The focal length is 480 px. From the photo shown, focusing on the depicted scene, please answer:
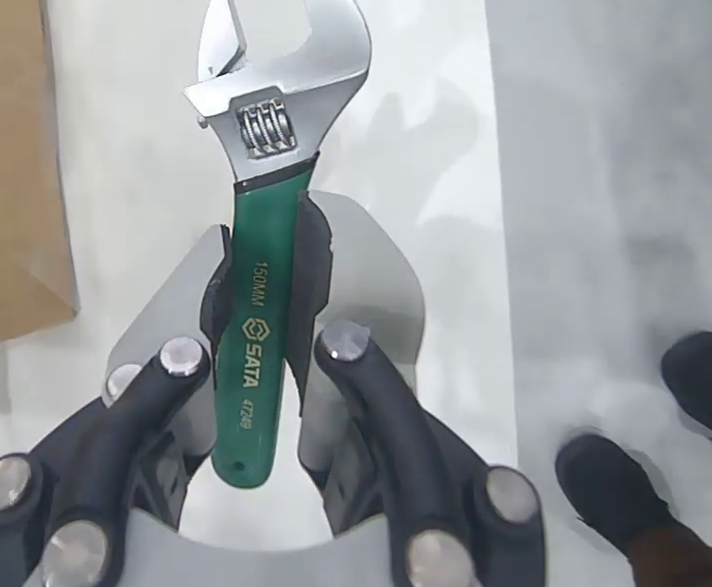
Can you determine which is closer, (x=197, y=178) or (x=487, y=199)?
(x=487, y=199)

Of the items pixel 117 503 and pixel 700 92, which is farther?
pixel 700 92

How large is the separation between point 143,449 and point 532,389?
80.6cm

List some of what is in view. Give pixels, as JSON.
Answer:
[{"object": "adjustable wrench", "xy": [279, 64]}]

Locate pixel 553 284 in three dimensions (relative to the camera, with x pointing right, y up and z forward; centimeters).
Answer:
(29.0, 1.2, 77.9)

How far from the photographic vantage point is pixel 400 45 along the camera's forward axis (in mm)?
176

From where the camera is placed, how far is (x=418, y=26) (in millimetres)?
174

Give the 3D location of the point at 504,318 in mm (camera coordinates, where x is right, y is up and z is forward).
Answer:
(52, -9, 186)

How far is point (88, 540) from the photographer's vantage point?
0.056m

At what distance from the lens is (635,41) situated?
0.702m

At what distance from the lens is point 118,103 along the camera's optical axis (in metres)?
0.207

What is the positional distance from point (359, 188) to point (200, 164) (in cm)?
7.4

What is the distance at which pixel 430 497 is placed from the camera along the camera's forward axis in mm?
70

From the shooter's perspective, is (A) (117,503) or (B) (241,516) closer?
(A) (117,503)

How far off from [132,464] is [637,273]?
2.643 feet

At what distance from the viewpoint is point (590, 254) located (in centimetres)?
76.2

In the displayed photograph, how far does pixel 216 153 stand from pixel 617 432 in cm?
79.8

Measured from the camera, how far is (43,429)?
0.820ft
